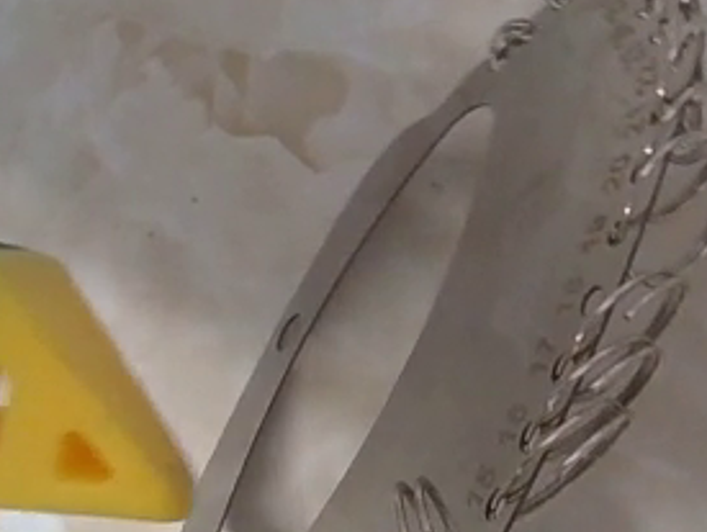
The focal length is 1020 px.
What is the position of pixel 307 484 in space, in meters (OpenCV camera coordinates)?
(-0.010, 0.047, 0.224)

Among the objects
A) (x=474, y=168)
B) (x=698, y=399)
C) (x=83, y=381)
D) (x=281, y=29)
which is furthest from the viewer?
(x=281, y=29)

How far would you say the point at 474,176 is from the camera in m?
0.224

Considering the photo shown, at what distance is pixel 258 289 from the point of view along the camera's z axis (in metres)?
0.241

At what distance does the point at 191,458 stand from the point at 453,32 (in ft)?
0.382

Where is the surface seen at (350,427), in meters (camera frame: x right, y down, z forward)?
(0.000, 0.035, 0.224)

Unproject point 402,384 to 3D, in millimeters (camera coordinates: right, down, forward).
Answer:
(11, 25, 218)

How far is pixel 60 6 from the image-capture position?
290 mm

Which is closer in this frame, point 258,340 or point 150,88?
point 258,340

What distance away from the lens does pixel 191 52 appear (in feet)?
0.872

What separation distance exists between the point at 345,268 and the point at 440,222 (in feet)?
0.081

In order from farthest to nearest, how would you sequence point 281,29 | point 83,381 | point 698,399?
point 281,29 > point 698,399 > point 83,381

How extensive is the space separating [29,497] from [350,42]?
0.162 metres

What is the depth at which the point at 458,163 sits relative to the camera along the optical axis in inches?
8.92

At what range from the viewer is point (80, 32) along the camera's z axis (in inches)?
11.19

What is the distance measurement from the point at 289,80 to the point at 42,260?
0.141 metres

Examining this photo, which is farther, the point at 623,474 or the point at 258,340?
the point at 258,340

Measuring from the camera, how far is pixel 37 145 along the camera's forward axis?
0.921 ft

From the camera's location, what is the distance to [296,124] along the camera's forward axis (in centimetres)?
24.7

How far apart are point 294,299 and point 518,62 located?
74mm

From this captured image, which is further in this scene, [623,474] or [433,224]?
[433,224]

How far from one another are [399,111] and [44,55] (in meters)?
0.113

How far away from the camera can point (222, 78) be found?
0.260 metres
